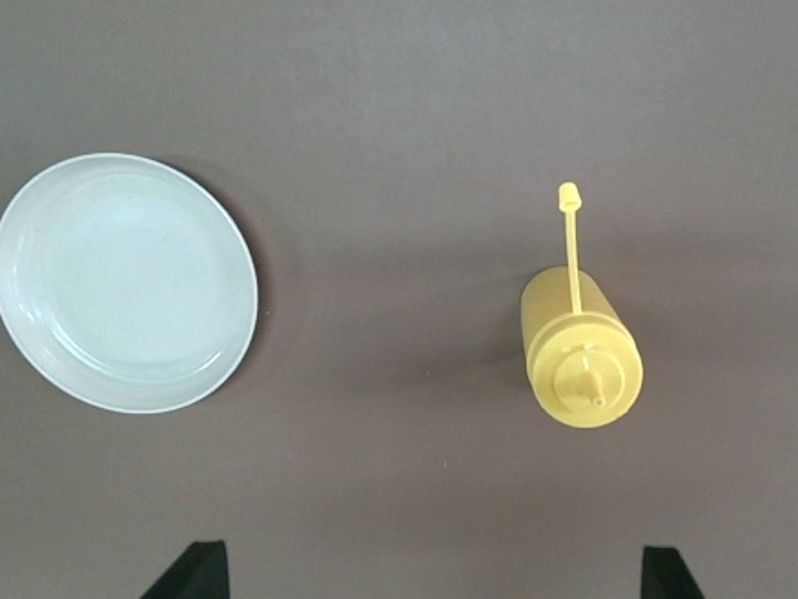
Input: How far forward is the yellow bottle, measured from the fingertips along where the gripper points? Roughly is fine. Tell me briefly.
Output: Roughly 0.22 m ahead of the tips.
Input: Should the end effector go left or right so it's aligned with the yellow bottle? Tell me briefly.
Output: Right!
